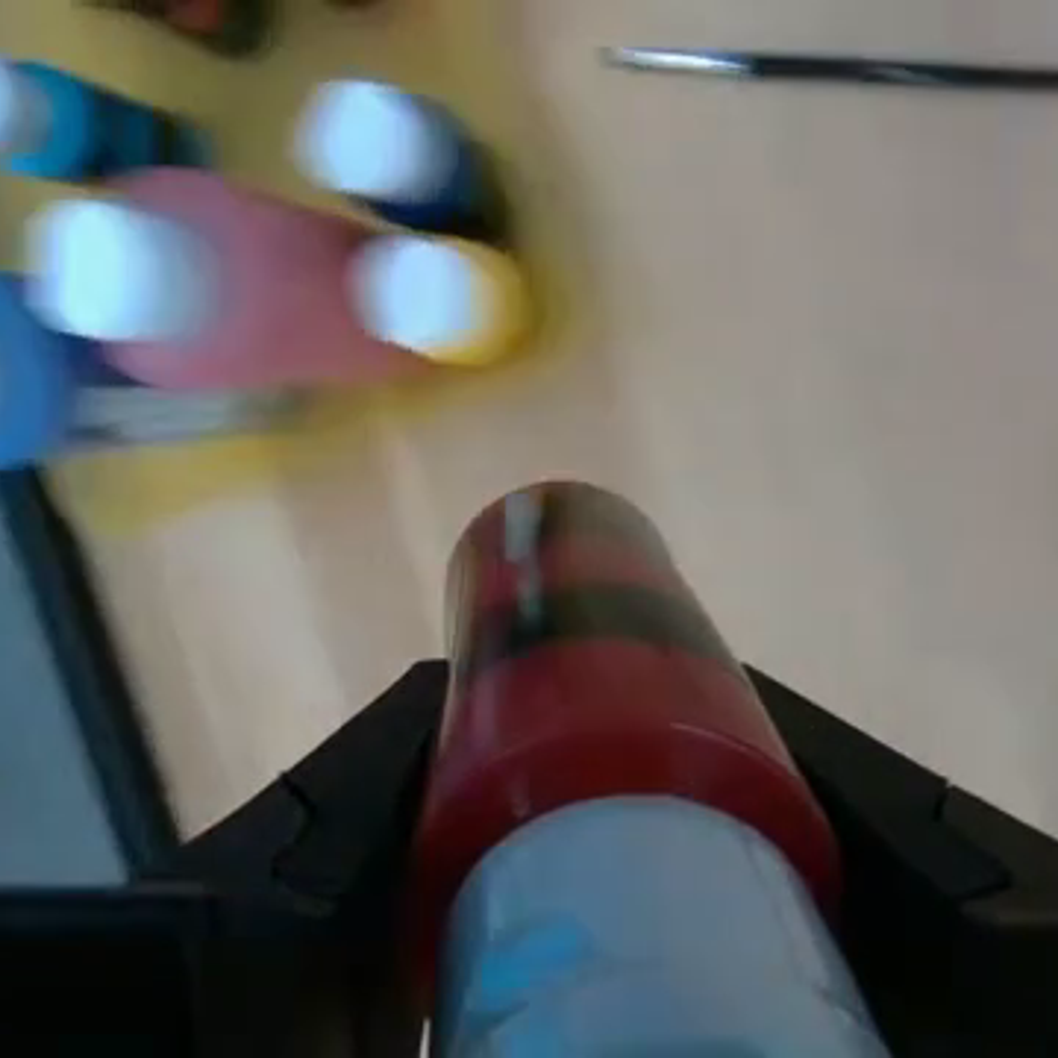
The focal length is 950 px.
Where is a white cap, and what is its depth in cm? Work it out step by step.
Position in the image: (124, 283)
Endpoints: (123, 207), (123, 339)
Span in pixels = 339 - 207 = 132 px
Physical span ≈ 2.7 cm
Depth = focal length * physical span / span in pixels = 950 * 2.7 / 132 = 19.4 cm
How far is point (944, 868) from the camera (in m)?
0.062
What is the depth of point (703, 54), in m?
0.299
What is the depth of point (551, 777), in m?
0.066
